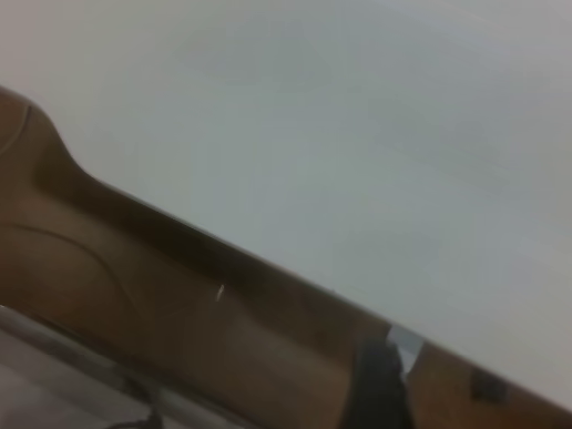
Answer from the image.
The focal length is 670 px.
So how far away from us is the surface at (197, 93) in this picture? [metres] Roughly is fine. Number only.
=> 0.40
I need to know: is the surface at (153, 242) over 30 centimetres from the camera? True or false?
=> True.
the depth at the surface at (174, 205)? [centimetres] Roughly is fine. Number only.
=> 39
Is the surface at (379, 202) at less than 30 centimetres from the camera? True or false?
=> False.
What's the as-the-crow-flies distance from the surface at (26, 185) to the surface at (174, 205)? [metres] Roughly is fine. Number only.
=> 0.12
